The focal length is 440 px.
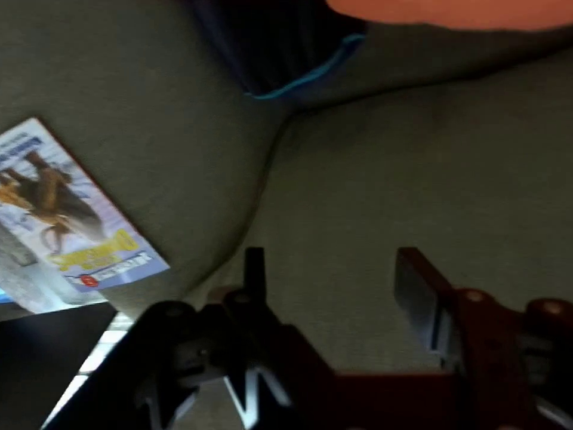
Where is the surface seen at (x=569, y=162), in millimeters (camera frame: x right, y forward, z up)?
(248, 407, 46)

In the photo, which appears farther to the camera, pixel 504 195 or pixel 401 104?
pixel 401 104

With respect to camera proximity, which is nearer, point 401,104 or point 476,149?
point 476,149

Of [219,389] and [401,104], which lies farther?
[401,104]

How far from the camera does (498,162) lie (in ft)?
1.44

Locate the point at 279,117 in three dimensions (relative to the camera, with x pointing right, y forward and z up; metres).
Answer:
(-0.011, 0.614, 0.136)

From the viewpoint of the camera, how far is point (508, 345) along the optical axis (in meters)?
0.10

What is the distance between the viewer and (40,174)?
446 mm

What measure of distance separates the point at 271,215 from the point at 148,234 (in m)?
0.15

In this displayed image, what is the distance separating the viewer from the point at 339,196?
1.668ft

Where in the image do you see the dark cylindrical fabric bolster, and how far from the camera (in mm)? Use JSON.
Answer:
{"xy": [286, 51], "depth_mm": 435}

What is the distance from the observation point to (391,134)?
1.712 ft

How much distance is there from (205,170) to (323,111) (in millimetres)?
195

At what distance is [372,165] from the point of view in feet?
1.67

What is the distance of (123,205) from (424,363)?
1.121 ft

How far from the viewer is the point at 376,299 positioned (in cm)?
41.8

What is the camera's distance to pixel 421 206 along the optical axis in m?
0.45

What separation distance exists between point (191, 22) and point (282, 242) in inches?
10.32
